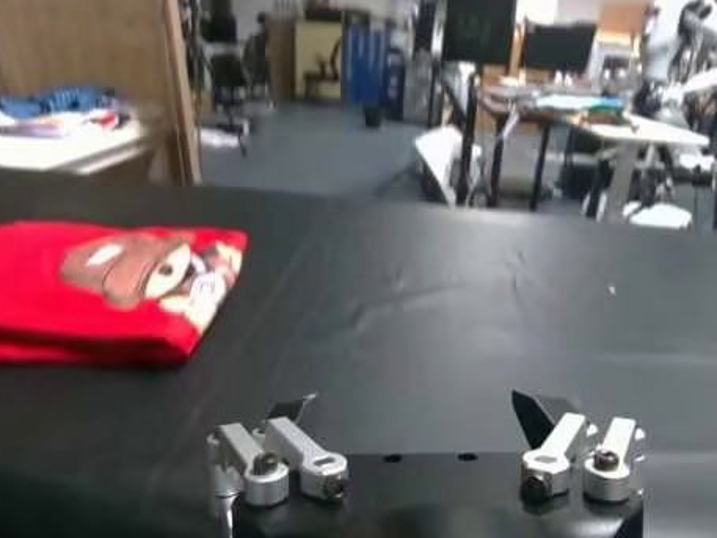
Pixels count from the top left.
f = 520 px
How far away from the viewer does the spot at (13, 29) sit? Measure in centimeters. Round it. 149
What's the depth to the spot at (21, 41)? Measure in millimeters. 1506
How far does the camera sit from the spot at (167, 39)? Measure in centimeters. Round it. 153
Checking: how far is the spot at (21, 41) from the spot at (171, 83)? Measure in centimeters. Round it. 40
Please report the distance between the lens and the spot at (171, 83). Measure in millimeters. 1568
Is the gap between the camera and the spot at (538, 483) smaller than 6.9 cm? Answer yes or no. no
